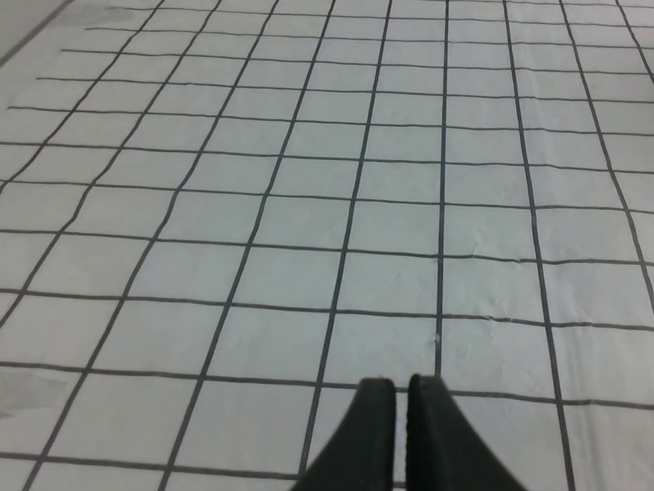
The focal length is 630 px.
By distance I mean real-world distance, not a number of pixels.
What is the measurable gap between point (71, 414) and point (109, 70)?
287 mm

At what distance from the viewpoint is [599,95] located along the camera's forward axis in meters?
0.41

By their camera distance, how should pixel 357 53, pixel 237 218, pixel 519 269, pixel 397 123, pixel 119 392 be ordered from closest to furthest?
pixel 119 392, pixel 519 269, pixel 237 218, pixel 397 123, pixel 357 53

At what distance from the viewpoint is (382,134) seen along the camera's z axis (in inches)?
15.29

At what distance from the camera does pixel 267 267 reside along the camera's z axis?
0.31m

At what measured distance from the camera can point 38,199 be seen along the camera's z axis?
1.176ft

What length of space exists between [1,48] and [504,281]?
41.1 centimetres

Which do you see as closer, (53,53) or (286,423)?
(286,423)

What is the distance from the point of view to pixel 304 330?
278mm

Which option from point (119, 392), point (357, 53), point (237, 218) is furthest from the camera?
point (357, 53)

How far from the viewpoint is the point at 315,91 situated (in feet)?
1.41

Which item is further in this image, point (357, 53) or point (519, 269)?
point (357, 53)

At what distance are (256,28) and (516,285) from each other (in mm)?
321

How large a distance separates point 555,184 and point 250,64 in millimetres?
236

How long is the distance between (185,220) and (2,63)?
0.797 feet

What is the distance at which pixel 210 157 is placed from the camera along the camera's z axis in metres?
0.38

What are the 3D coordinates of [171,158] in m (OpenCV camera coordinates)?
(-0.090, -0.050, 0.381)

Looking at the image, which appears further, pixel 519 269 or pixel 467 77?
pixel 467 77

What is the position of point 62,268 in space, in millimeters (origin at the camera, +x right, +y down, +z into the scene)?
(-126, 11, 316)

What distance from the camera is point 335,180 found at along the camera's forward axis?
1.168 feet

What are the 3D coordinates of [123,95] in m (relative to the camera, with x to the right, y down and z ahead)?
(-0.135, -0.100, 0.438)

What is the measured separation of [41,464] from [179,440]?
0.05 m

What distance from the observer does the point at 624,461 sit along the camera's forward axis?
0.22 meters
